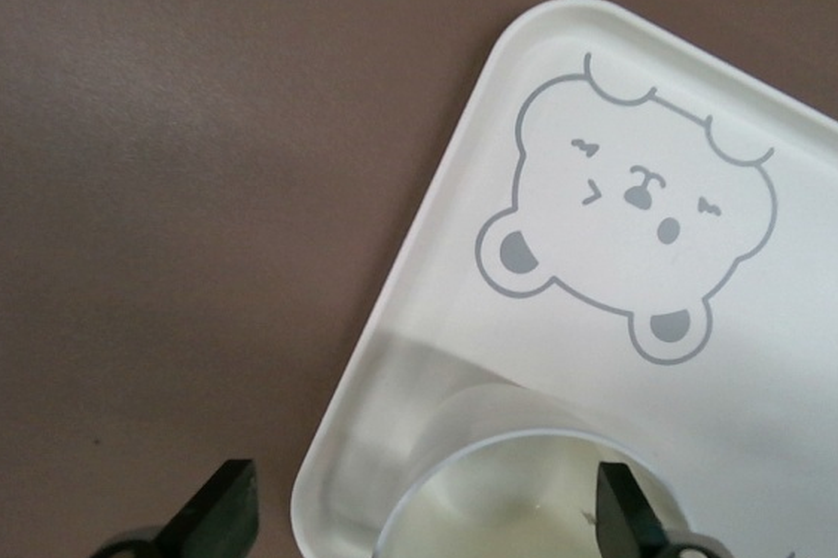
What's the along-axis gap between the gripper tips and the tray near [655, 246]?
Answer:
Approx. 53 mm
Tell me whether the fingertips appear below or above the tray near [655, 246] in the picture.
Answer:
Below
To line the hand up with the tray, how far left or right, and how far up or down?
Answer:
81 mm to the right / 69 mm up
